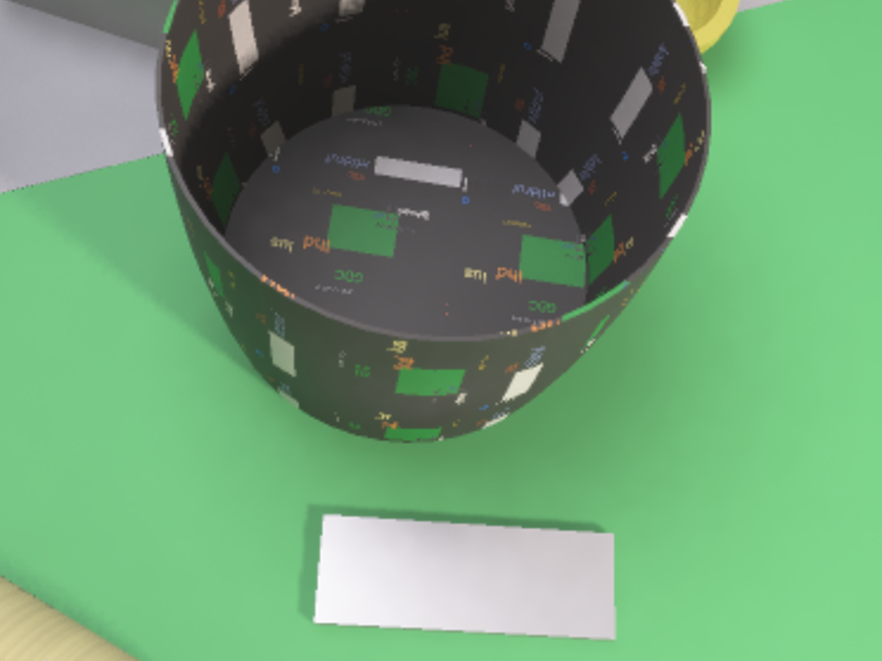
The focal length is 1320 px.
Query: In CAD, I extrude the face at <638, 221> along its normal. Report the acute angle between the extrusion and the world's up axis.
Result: 84 deg.
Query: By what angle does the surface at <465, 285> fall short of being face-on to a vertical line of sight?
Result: 0 deg.
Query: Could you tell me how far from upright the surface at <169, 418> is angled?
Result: 90 deg.
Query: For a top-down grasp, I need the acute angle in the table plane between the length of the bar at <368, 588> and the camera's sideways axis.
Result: 3 deg.
